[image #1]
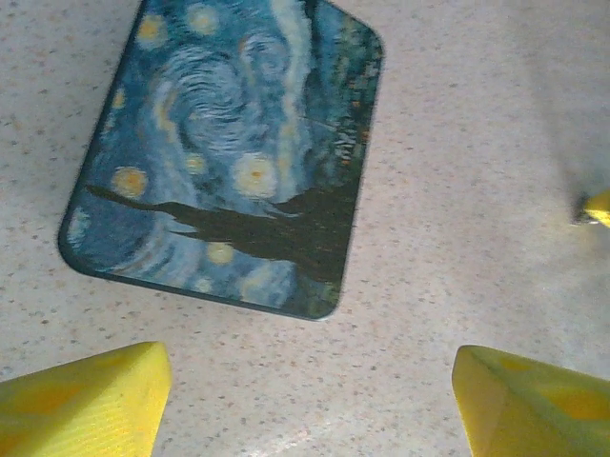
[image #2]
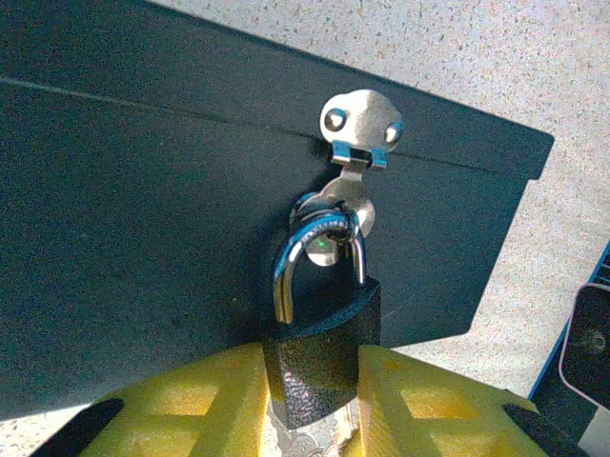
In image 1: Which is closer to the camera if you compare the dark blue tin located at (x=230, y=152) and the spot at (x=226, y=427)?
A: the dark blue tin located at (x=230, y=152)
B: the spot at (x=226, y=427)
A
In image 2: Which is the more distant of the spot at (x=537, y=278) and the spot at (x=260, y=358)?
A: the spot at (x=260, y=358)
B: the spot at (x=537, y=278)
B
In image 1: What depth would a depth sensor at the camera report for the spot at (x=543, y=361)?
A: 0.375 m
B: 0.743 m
A
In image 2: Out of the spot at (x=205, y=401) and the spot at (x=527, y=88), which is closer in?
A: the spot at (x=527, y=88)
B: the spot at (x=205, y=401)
B
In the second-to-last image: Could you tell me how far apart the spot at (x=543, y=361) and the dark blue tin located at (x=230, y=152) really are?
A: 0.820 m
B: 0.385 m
B
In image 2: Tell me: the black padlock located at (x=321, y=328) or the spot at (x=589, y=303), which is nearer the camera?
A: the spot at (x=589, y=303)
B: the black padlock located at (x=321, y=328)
B
